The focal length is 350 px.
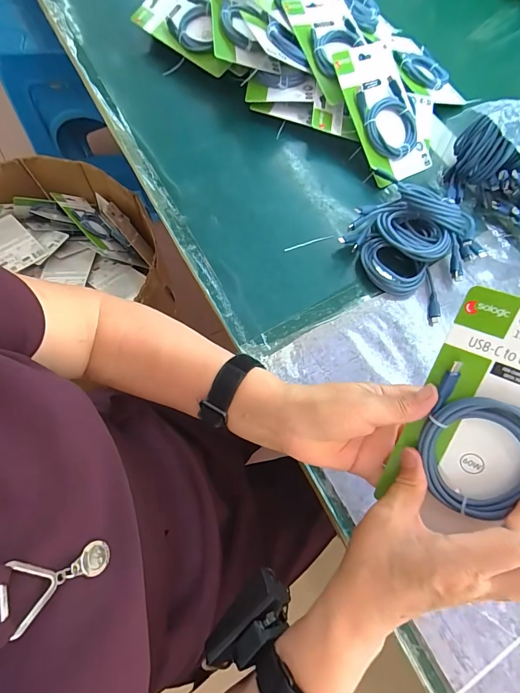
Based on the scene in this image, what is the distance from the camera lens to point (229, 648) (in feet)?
0.85

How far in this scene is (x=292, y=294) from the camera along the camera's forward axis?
0.42m

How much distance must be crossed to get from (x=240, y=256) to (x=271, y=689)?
401 millimetres

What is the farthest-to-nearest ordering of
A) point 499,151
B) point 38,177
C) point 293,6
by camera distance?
point 38,177, point 293,6, point 499,151

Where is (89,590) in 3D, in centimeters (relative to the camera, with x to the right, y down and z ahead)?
(-9.7, 13.8, 19.7)

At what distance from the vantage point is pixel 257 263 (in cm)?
43.8

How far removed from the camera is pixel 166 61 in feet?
1.78

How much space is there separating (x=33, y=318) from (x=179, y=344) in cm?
11.0

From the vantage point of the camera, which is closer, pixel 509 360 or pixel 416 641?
pixel 509 360

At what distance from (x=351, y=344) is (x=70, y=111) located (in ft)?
3.33

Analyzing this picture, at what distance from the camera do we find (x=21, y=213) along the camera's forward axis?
81.6 centimetres

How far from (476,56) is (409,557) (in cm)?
103.4

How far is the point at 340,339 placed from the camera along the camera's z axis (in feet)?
1.31

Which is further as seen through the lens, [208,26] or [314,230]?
[208,26]

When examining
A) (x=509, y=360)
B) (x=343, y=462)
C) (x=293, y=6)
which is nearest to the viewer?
(x=509, y=360)

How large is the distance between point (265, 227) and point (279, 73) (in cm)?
23.8

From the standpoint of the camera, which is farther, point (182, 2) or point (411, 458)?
point (182, 2)

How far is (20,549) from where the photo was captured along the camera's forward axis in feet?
0.57

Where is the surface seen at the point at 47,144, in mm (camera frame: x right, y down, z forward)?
(-632, -602, 1035)

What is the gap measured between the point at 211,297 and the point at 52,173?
64.7 centimetres

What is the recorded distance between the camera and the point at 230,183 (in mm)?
473

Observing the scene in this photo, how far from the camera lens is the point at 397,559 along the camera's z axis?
222 mm

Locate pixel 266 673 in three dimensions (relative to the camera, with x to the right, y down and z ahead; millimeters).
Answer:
(5, 220, 234)
